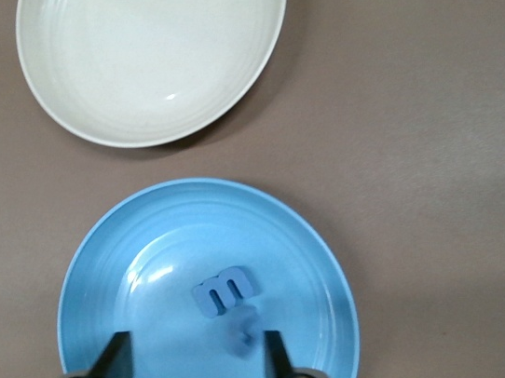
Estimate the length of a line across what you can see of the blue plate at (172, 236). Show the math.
Actual span: about 20.1 cm
Edges: (59, 307), (354, 307)
Span in the image = 354 - 59 = 295 px
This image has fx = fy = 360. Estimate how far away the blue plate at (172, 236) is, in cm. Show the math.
Depth = focal length * actual span / span in the image = 360 * 20.1 / 295 = 24.5 cm
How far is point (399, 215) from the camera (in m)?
0.240
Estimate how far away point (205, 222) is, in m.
0.262
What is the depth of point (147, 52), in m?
0.283
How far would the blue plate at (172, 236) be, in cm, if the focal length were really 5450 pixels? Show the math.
Depth = focal length * actual span / span in the image = 5450 * 20.1 / 295 = 371.3 cm
